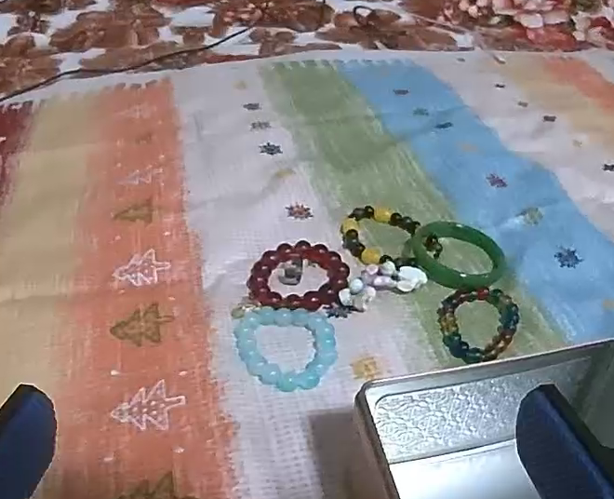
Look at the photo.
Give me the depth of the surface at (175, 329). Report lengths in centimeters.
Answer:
35.9 cm.
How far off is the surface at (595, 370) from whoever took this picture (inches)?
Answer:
10.4 in.
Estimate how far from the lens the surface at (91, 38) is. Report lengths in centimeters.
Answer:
83.3 cm.
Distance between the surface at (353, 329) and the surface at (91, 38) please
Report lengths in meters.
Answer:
0.718 m.
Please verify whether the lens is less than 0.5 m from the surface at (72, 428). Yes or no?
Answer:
Yes.
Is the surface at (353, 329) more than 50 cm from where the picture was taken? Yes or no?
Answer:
No.
